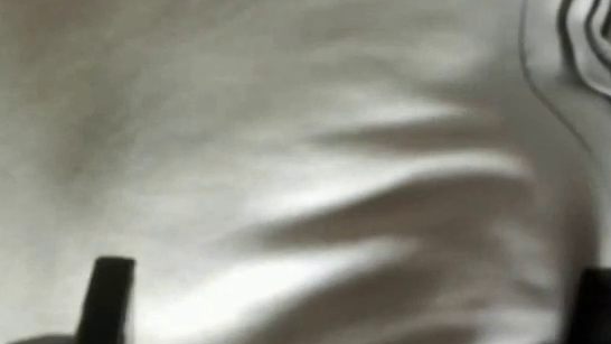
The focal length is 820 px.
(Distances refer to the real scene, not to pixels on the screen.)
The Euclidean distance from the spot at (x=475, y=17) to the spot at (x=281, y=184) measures 0.056 meters.
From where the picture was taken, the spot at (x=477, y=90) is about 0.179 meters away.
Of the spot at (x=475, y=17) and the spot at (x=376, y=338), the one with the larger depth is the spot at (x=475, y=17).
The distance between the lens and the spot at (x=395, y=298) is 0.161 meters.
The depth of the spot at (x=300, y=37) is 0.180 meters.
